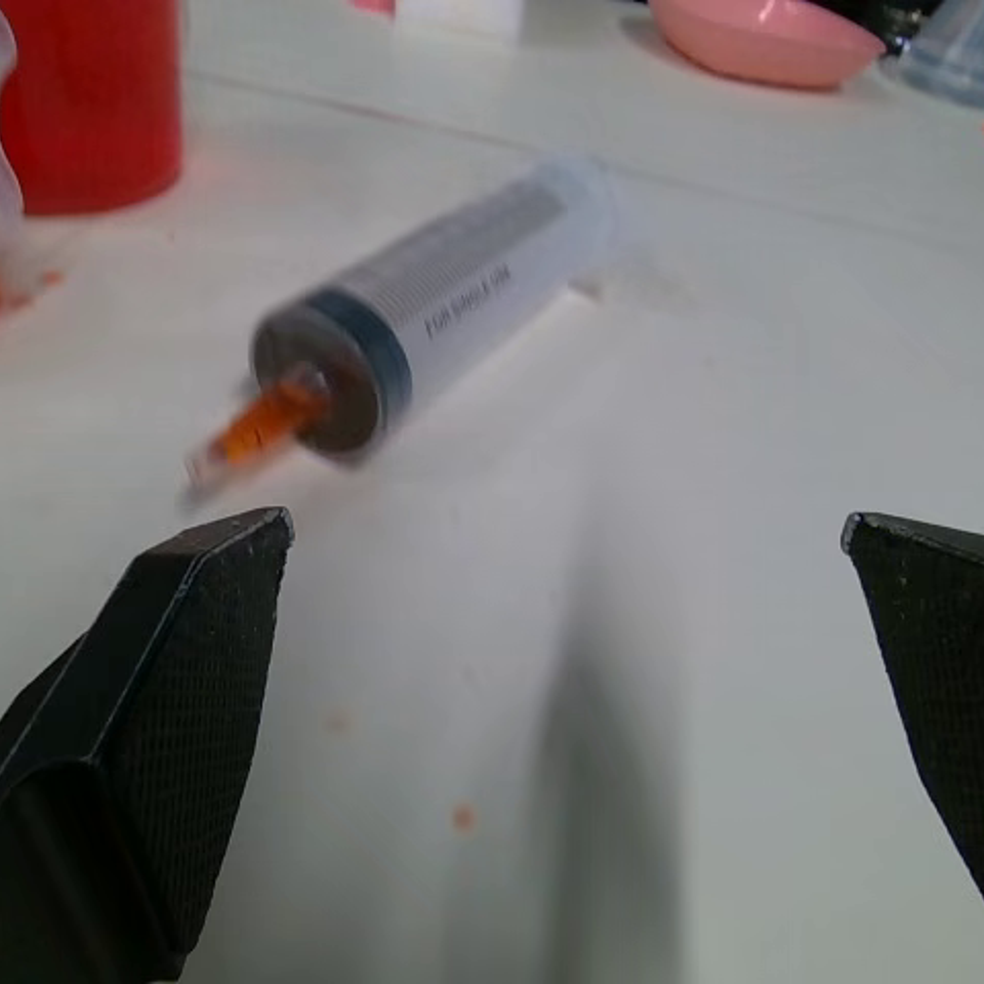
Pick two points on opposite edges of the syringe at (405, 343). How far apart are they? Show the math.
Physical span ≈ 3.7 cm
Opposite edges: (361, 263), (434, 394)
Span in pixels = sqrt((434 - 361)^2 + (394 - 263)^2) = 150 px
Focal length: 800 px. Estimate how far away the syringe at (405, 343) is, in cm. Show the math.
Distance from the camera = focal length * physical span / span in pixels = 800 * 3.7 / 150 = 19.7 cm
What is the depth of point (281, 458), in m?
0.198
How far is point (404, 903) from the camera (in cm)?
12.6
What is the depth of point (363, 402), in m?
0.185
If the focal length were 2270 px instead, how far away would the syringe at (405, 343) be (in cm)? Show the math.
Distance from the camera = focal length * physical span / span in pixels = 2270 * 3.7 / 150 = 56.0 cm
